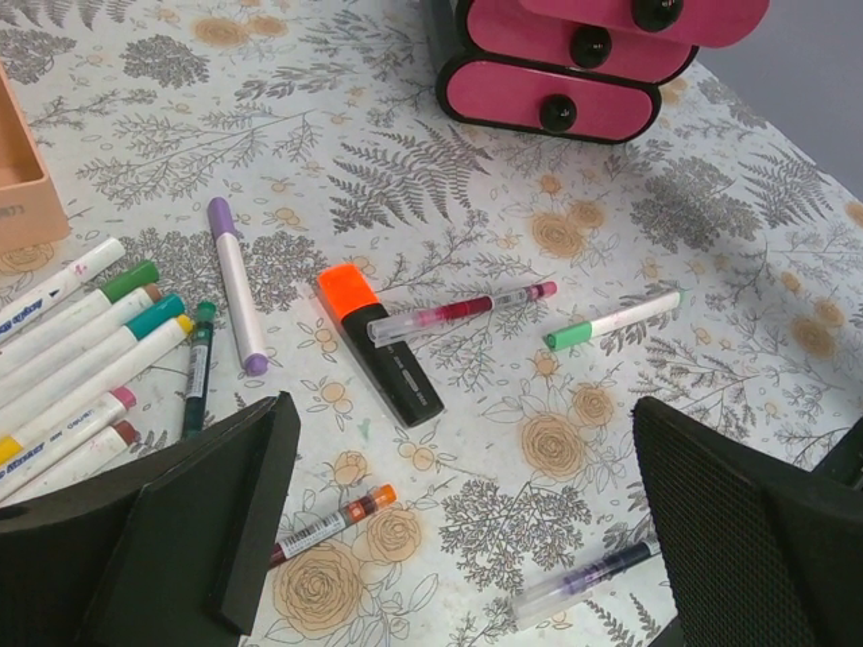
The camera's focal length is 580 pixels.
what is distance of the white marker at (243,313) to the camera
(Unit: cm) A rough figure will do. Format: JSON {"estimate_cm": 32}
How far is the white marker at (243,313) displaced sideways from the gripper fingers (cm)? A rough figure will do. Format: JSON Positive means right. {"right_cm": -12}
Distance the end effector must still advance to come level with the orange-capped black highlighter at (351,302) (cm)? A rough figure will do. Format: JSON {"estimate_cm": 15}
